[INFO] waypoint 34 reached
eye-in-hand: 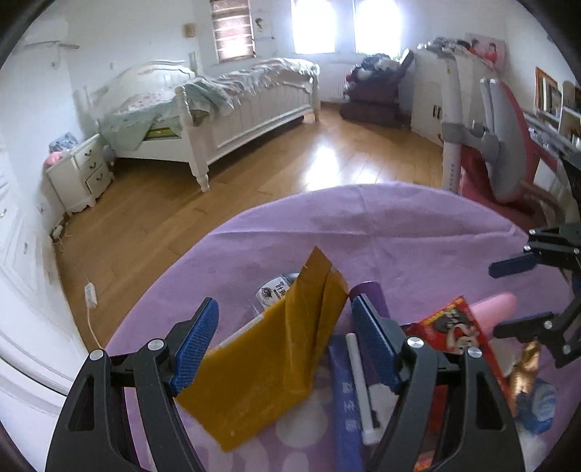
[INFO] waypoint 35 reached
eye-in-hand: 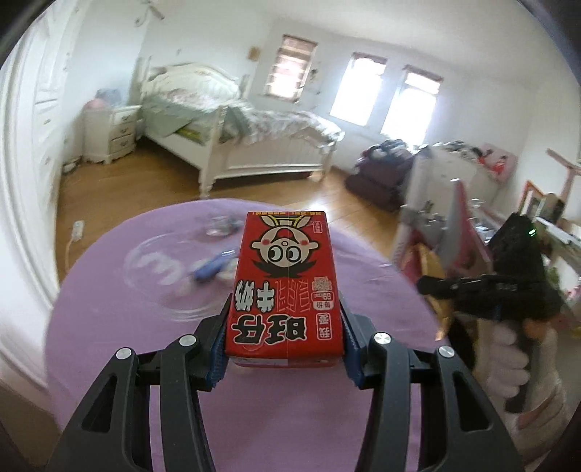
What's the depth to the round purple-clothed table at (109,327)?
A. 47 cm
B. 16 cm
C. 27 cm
B
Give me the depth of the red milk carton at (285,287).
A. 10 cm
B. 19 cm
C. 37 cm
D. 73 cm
A
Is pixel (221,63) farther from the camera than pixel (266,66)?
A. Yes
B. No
B
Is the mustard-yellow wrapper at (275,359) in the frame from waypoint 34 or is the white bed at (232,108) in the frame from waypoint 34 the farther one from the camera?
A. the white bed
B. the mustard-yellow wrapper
A
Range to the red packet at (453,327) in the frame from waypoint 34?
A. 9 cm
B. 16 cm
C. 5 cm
A
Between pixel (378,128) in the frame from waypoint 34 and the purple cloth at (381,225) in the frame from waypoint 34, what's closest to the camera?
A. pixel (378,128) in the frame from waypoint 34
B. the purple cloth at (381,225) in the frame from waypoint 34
B
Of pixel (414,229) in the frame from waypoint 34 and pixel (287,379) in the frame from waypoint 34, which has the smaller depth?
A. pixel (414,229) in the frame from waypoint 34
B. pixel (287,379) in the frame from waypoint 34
B
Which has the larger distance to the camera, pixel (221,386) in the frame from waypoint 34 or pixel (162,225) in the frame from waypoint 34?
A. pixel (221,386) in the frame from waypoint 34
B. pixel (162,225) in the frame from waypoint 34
B
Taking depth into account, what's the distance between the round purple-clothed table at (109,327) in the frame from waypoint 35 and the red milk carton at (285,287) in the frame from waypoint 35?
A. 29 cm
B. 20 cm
B
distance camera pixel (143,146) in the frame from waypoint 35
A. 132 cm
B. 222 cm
B
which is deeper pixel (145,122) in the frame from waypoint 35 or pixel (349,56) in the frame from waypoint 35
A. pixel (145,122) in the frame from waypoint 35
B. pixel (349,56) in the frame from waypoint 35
B
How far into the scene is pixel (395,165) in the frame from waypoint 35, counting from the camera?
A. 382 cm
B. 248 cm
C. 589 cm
B
